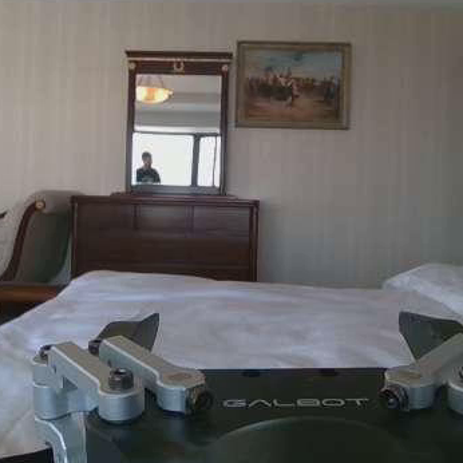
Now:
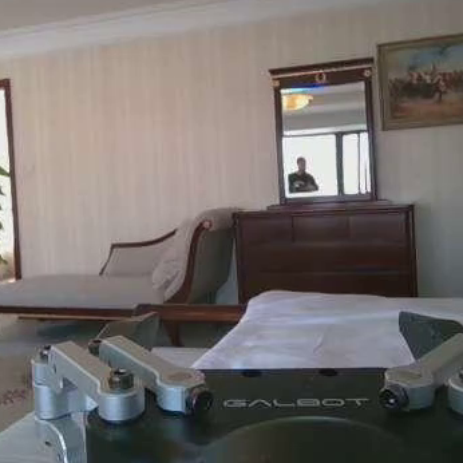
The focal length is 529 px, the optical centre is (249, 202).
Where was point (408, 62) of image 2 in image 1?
[265, 62]
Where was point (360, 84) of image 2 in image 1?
[217, 79]
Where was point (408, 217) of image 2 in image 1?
[253, 213]
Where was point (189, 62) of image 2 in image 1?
[37, 30]
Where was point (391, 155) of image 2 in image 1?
[242, 152]
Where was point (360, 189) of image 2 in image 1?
[208, 183]
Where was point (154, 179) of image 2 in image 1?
out of view
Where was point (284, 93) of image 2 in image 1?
[139, 78]
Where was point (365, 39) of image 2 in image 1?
[226, 35]
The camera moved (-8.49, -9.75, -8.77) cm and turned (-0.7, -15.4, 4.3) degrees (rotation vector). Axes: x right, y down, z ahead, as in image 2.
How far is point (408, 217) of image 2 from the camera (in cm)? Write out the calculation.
Match in image 1: (253, 213)
Lens distortion: small
Without the rotation = (253, 213) rotated by (0.7, 15.4, -4.3) degrees = (399, 201)
Disparity in y = 201 − 217 = -16 px
Pixels from centre = 201 − 202 = -1 px
Depth = (focal length × move down − pixels from centre × move ahead) / disparity = (529 × (-9.75) − (-1) × (-8.77)) / (-16) = (-5157.75 − 8.77) / (-16) = -5166.52 / (-16) = 322.9 cm
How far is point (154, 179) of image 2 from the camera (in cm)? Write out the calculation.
Match in image 1: out of view, so can't triangulate
Estimated depth ≈ 414.9 cm
